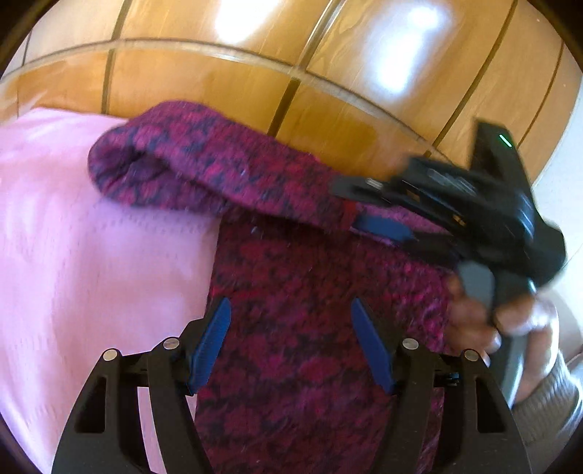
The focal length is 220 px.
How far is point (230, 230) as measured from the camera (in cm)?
20.5

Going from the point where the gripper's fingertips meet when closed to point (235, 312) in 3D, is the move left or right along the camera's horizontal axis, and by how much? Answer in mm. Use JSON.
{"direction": "left", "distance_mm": 41}

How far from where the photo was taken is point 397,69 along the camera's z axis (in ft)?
1.11

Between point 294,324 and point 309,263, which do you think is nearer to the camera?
point 294,324

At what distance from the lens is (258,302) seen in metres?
0.17

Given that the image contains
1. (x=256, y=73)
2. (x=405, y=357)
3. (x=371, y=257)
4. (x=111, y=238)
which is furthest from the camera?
(x=256, y=73)

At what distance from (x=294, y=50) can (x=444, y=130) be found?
43.5 centimetres

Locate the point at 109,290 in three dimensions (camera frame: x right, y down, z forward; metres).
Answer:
(-0.127, 0.032, 0.116)

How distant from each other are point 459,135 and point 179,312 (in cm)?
73.7

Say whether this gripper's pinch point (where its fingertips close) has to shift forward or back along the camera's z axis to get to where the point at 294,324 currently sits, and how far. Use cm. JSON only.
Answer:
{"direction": "forward", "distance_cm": 3.6}

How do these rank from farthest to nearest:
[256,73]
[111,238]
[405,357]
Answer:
[256,73]
[111,238]
[405,357]

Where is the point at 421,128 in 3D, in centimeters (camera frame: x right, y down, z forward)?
(33.0, -29.2, 45.1)

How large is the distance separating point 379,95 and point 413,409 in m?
0.53

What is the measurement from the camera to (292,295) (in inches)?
7.21

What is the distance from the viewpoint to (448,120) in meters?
0.43

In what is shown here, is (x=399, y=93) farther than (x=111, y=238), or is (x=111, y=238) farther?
(x=399, y=93)

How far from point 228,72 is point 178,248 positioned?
0.37 m

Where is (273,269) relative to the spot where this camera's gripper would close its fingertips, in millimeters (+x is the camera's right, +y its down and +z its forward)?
(-16, -12, 64)

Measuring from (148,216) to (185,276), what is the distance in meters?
0.07

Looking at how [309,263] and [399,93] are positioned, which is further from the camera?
[399,93]

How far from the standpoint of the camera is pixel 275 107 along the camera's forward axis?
396 mm

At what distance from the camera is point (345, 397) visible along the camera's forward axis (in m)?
0.14

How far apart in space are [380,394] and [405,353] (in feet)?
0.37

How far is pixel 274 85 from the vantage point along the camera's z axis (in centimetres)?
36.1

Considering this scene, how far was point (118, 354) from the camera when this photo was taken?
59mm

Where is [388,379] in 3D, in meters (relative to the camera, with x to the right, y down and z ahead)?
(0.033, 0.047, 0.063)

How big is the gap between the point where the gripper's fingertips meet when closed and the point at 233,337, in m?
0.05
